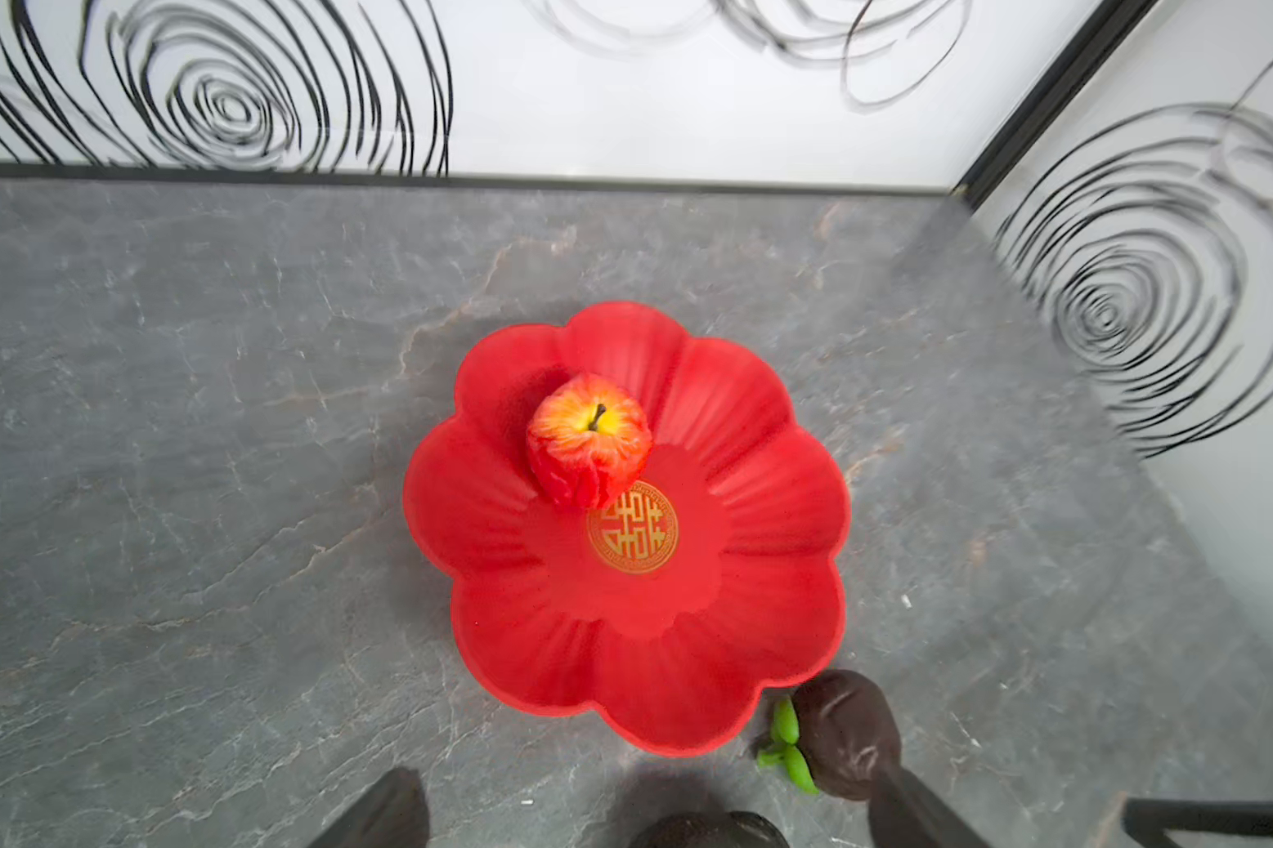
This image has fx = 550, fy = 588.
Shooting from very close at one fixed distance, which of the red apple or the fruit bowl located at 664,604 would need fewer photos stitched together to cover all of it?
the red apple

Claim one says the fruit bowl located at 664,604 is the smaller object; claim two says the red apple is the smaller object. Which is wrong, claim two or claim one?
claim one

